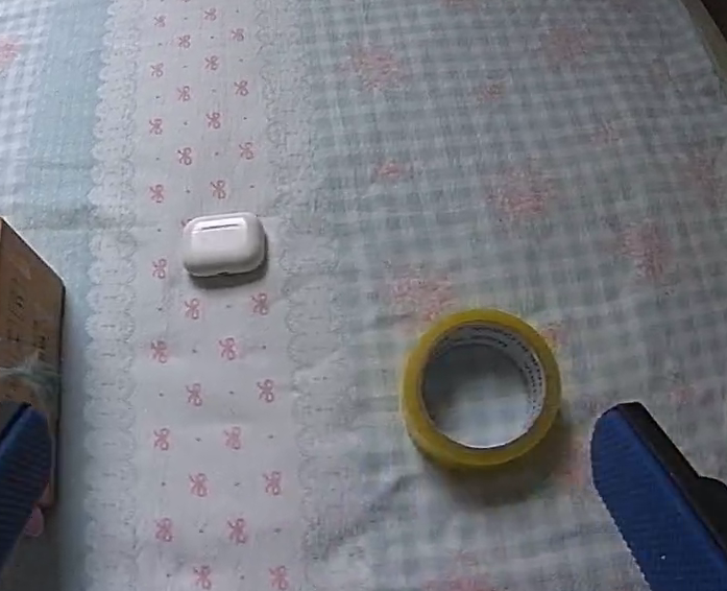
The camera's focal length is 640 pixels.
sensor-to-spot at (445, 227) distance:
44.7 cm
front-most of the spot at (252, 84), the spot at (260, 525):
the spot at (260, 525)
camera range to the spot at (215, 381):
41.4 cm
